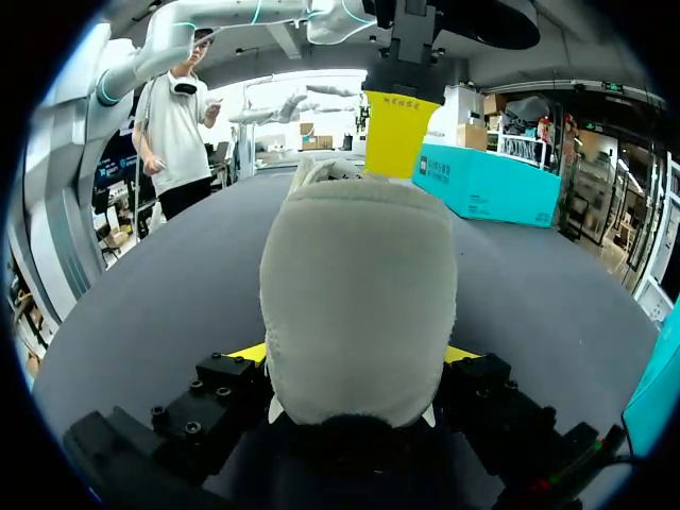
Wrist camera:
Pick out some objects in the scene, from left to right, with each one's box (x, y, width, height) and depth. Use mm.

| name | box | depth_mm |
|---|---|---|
| brown cardboard box | [300, 123, 13, 13] | 3606 |
| brown cardboard box | [302, 136, 17, 15] | 3794 |
| brown cardboard box | [317, 135, 17, 15] | 3820 |
| turquoise cardboard box | [412, 143, 148, 84] | 364 |
| brown cardboard box | [457, 124, 31, 28] | 2124 |
| brown cardboard box | [483, 95, 24, 20] | 2984 |

